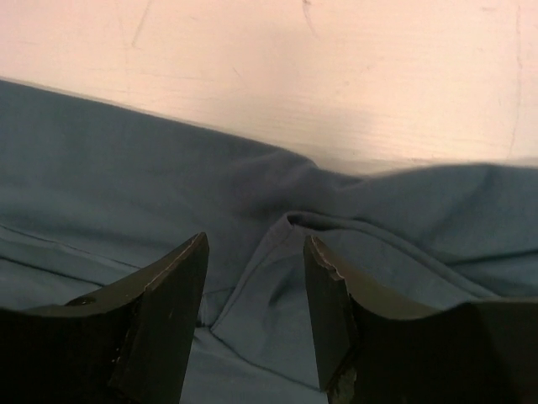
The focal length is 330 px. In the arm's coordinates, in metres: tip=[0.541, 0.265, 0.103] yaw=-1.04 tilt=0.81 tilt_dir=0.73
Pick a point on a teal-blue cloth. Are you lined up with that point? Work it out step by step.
Teal-blue cloth: pixel (107, 185)
Where the gripper would land, going straight down: (281, 222)
Gap right in the image: about -0.129 m
Gap up in the image: about 0.023 m
Image right, in the arm's axes = (cos(yaw), sin(yaw)) = (cos(-1.04), sin(-1.04)) = (0.506, -0.862)
Image up, in the arm's axes = (-sin(yaw), cos(yaw)) = (0.862, 0.506)
Move = gap right * image right + gap up * image up = -0.129 * (0.506, -0.862) + 0.023 * (0.862, 0.506) = (-0.045, 0.123) m
Target = tip + move = (0.541, 0.265) + (-0.045, 0.123) = (0.496, 0.388) m
Length of the move = sqrt((-0.045)^2 + 0.123^2) = 0.131 m
Lined up (within 0.02 m)? 0.131 >= 0.02, so no
